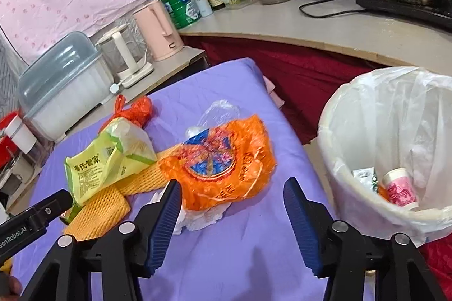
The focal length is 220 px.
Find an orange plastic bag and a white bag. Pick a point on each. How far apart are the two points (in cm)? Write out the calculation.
Orange plastic bag: at (226, 164), depth ≈ 24.8 cm
White bag: at (418, 120), depth ≈ 27.8 cm
Difference in the image plane ≈ 32.2 cm
Depth difference = 27.8 - 24.8 = 3.0 cm
Distance = √(difference in the image plane² + depth difference²) = √(32.2² + 3.0²) = 32.3 cm
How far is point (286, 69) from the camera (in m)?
0.647
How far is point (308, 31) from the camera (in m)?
0.456
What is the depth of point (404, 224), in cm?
14.4
